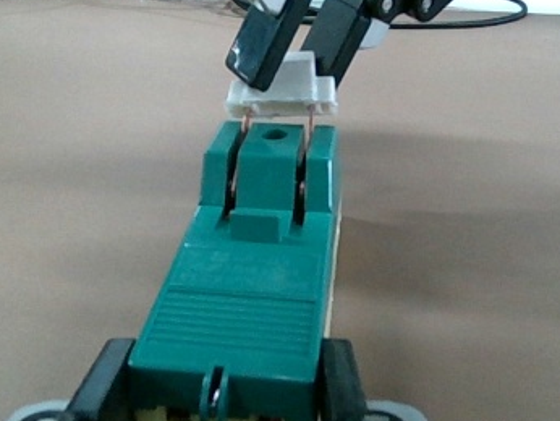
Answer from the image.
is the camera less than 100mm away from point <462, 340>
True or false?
False
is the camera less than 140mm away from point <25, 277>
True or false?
False
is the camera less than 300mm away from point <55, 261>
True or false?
True
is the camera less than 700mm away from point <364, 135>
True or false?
True
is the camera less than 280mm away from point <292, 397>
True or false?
True
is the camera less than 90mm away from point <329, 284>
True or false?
False
